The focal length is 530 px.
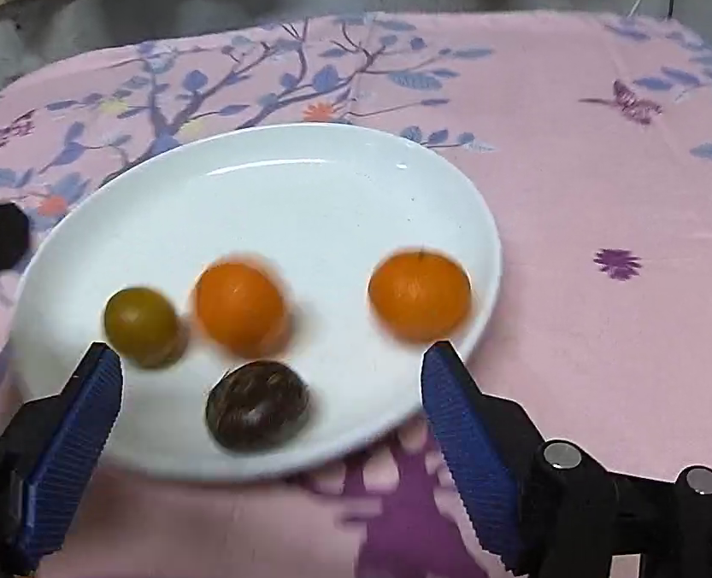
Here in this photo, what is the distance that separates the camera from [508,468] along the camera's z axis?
0.08m

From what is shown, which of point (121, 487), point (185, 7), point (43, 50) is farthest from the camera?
point (43, 50)

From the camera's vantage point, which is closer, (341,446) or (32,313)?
(341,446)

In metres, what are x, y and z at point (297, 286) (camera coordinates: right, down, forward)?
(-0.031, -0.001, 0.276)

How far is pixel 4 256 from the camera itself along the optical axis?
0.11 m

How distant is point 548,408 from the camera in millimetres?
212

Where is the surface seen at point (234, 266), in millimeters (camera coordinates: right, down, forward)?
(-52, -9, 223)

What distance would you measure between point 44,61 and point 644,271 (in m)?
1.31

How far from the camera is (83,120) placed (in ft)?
1.48

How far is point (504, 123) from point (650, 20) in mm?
317

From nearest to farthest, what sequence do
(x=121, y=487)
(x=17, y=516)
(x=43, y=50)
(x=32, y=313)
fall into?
(x=17, y=516), (x=121, y=487), (x=32, y=313), (x=43, y=50)

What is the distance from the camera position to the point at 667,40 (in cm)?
45.1

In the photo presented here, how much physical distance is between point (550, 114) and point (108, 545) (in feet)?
1.31

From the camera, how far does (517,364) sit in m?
0.23

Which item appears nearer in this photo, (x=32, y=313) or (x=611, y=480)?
(x=611, y=480)

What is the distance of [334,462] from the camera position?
20.5cm

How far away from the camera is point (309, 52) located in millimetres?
479

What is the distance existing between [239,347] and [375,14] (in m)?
0.47

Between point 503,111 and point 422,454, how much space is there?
0.943ft

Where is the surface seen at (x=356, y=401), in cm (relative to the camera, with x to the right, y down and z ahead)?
(0.1, 4.8, 22.0)

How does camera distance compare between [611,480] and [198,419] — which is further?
[198,419]

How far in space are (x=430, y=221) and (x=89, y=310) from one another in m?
0.20

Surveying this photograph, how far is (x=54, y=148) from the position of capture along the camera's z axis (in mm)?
423
